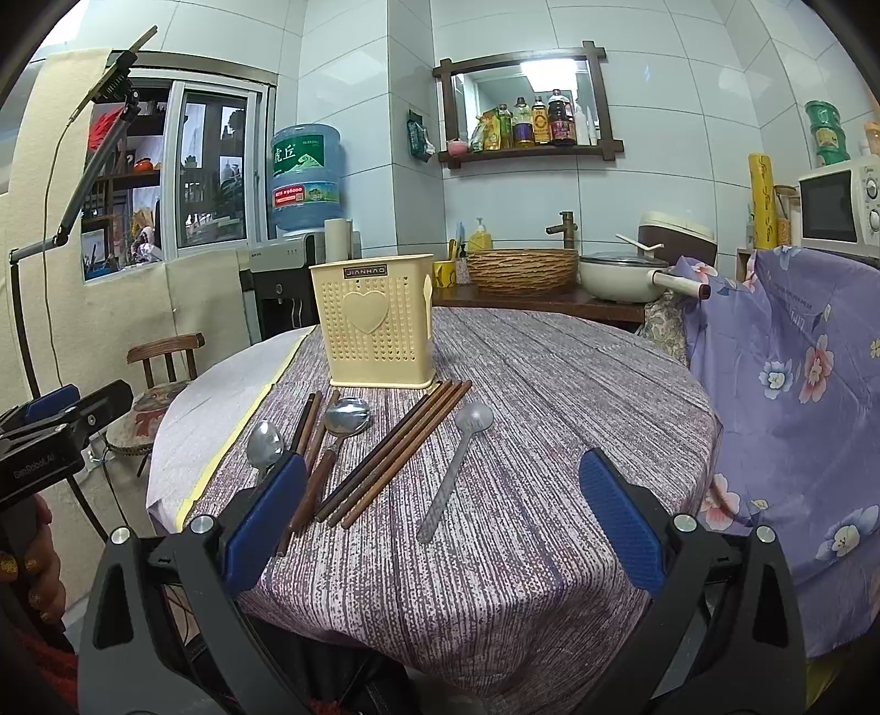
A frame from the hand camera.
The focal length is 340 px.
The estimated depth of the dull grey round-bowled metal spoon near [474, 418] from the camera is 0.302 m.
The span of the cream perforated utensil holder near [374, 303] from edge to edge is 0.135 m.
The camera sees the cream perforated utensil holder near [374, 303] at a depth of 0.375 m.
